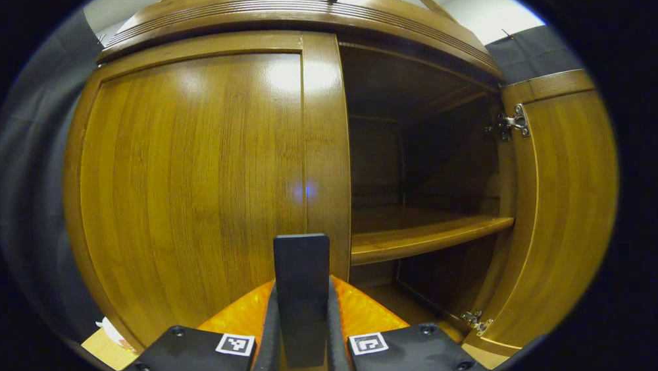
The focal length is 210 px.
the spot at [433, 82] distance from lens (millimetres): 247
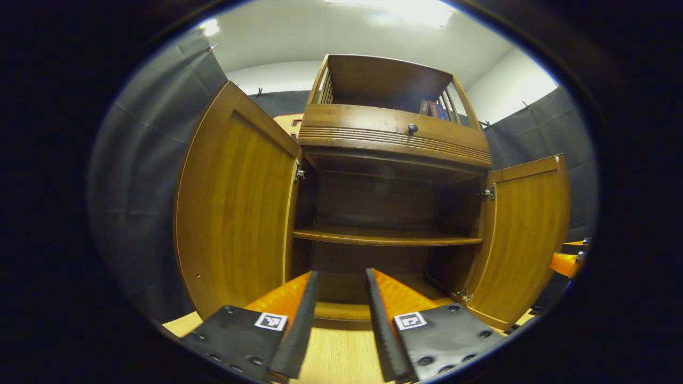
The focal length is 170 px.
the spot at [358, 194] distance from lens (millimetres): 748
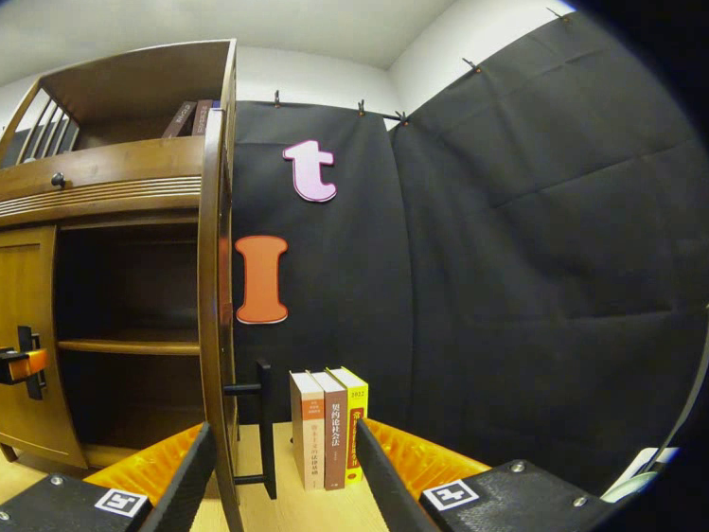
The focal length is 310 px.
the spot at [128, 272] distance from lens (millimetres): 641
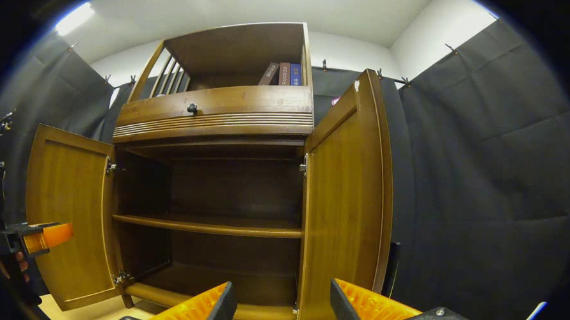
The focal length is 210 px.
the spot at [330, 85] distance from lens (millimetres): 1169
